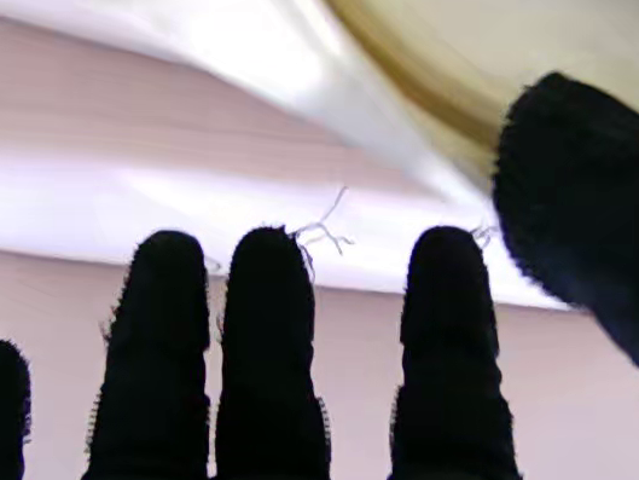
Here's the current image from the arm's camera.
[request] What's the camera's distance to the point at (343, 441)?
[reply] 33.5 centimeters
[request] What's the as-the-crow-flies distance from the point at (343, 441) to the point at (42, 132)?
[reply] 21.0 centimeters
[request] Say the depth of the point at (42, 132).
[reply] 31.1 centimeters
